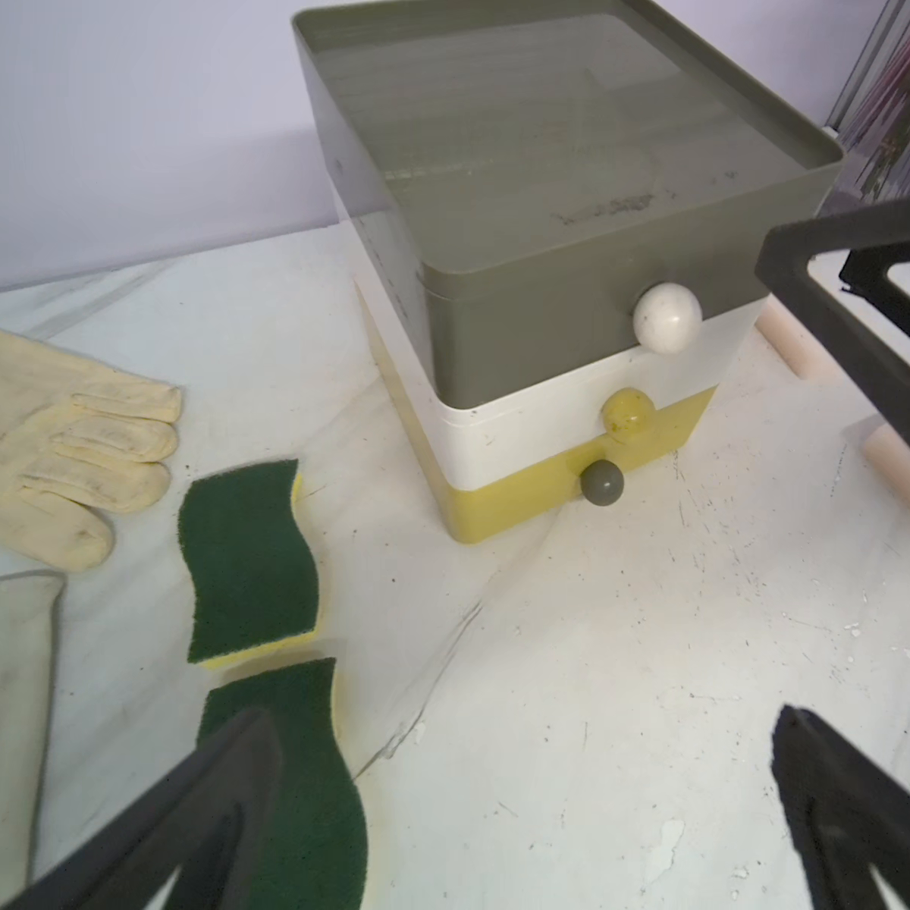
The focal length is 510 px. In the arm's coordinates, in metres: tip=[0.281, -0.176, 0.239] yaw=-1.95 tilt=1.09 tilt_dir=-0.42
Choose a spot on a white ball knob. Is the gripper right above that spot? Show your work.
White ball knob: pixel (666, 311)
Spot straight below the gripper: (498, 802)
Error right in the picture ≈ 0.060 m
Error up in the picture ≈ 0.152 m
Picture right, in the arm's axes = (cos(yaw), sin(yaw)) = (cos(-1.95), sin(-1.95)) = (-0.370, -0.929)
Picture up, in the arm's axes = (-sin(yaw), cos(yaw)) = (0.929, -0.370)
Move = error right · picture right + error up · picture up = 0.060 · (-0.370, -0.929) + 0.152 · (0.929, -0.370) = (0.119, -0.112) m
Goal = tip + move = (0.281, -0.176) + (0.119, -0.112) = (0.400, -0.288) m
Length of the move = √(0.119² + (-0.112)²) = 0.163 m
Lined up (within 0.02 m)? 0.163 ≥ 0.02, so no
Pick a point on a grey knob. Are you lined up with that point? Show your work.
Grey knob: pixel (600, 478)
Spot straight below the gripper: (498, 802)
Error right in the picture ≈ 0.060 m
Error up in the picture ≈ 0.161 m
Picture right, in the arm's axes = (cos(yaw), sin(yaw)) = (cos(-1.95), sin(-1.95)) = (-0.370, -0.929)
Picture up, in the arm's axes = (-sin(yaw), cos(yaw)) = (0.929, -0.370)
Move = error right · picture right + error up · picture up = 0.060 · (-0.370, -0.929) + 0.161 · (0.929, -0.370) = (0.127, -0.115) m
Goal = tip + move = (0.281, -0.176) + (0.127, -0.115) = (0.408, -0.291) m
Length of the move = √(0.127² + (-0.115)²) = 0.171 m
Lined up (within 0.02 m)? 0.171 ≥ 0.02, so no
